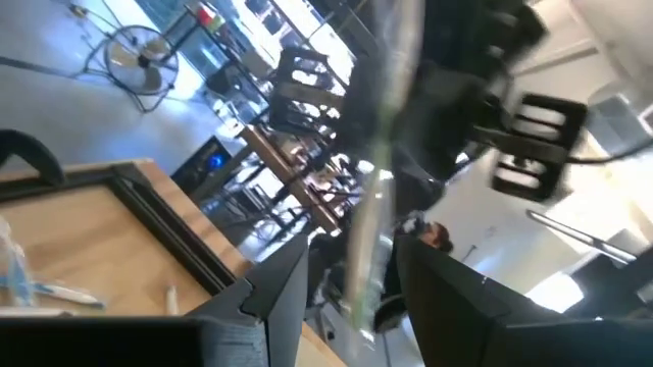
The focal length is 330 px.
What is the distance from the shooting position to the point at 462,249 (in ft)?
14.957

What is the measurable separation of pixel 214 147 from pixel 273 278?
2519 mm

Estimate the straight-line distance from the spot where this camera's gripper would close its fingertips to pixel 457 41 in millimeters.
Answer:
157

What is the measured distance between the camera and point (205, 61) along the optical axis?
160.31 inches

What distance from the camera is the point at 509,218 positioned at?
4.430 meters

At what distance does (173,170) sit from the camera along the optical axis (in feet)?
8.520

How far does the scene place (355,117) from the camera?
194mm

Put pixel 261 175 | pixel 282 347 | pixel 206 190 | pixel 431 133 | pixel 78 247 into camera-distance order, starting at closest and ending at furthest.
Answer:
pixel 282 347 < pixel 431 133 < pixel 78 247 < pixel 206 190 < pixel 261 175

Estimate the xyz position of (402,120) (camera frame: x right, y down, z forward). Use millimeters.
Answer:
(31, -27, 138)

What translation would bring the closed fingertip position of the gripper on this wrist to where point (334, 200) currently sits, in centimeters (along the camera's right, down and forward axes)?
(2.7, 7.1, 206.9)

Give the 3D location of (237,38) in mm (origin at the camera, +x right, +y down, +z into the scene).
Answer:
(-1099, -1789, 3957)

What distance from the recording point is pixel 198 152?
7.962 feet

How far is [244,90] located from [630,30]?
3.694 meters

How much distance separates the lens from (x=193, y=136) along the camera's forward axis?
3.336 metres

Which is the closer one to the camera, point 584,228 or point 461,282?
point 461,282

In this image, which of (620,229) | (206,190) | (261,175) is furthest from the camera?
(620,229)

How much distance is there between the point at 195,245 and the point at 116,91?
274.3 centimetres

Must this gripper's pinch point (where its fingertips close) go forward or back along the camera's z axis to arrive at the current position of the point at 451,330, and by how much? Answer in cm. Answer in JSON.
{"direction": "back", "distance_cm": 3.9}

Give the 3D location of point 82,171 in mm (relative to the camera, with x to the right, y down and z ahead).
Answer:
(-388, -23, 515)

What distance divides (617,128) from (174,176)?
3323 mm

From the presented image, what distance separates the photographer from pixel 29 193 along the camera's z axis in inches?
16.65

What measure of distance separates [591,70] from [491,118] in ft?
11.885

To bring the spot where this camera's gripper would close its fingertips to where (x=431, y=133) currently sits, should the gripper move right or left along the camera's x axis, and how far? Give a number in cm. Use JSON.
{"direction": "right", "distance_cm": 4.4}

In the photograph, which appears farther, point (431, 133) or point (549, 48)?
point (549, 48)

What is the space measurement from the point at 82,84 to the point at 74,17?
113.6cm

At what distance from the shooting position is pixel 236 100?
421.7 centimetres

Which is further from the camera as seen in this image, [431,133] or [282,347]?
[431,133]
